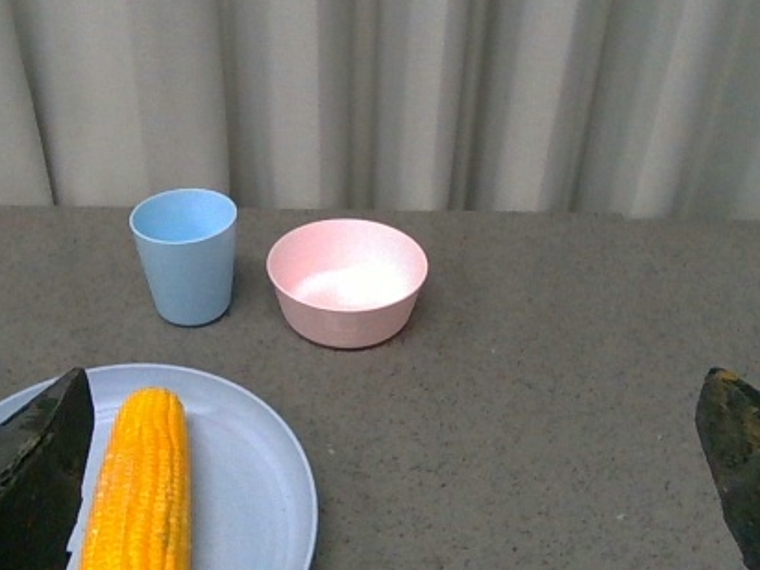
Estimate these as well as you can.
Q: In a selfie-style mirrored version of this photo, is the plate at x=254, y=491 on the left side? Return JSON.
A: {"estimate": "no"}
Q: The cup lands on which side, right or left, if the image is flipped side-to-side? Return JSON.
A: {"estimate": "right"}
